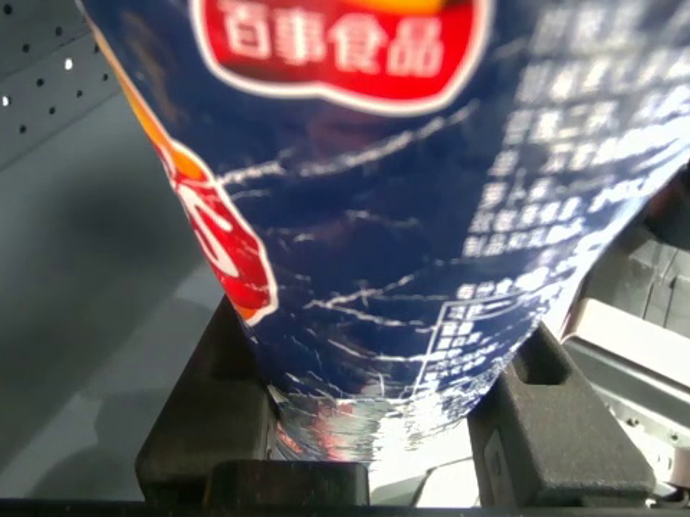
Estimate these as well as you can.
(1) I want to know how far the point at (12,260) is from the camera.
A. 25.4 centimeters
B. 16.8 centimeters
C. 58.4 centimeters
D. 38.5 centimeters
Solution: A
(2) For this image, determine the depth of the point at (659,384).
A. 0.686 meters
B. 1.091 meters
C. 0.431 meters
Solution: C
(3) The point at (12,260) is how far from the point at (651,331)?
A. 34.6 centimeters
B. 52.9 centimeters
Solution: B
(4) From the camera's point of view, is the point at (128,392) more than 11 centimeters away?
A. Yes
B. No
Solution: A
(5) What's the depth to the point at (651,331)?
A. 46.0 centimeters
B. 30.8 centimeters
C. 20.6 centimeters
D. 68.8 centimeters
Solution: A
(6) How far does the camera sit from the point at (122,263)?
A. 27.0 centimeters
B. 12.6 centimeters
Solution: A
